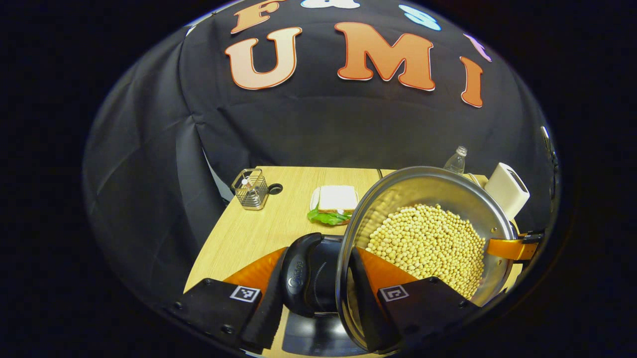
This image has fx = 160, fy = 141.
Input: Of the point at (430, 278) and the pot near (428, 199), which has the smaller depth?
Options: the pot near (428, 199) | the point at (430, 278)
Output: the point at (430, 278)
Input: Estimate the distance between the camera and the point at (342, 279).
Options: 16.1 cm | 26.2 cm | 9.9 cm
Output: 9.9 cm
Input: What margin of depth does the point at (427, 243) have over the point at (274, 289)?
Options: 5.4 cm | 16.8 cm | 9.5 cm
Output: 9.5 cm
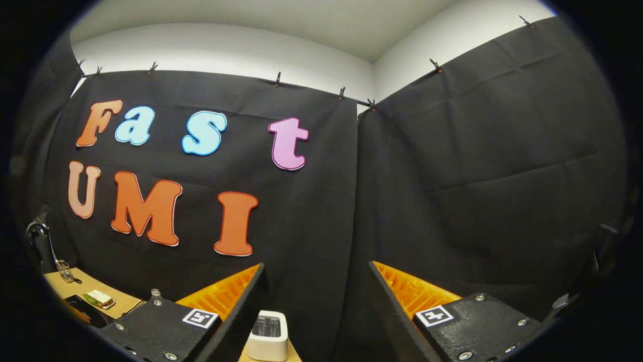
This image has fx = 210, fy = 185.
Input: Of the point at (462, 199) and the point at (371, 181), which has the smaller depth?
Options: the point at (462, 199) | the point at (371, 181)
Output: the point at (462, 199)
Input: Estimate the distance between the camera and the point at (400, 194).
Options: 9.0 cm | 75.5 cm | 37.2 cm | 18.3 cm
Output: 75.5 cm
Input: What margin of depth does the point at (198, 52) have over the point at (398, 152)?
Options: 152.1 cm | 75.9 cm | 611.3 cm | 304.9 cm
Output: 75.9 cm
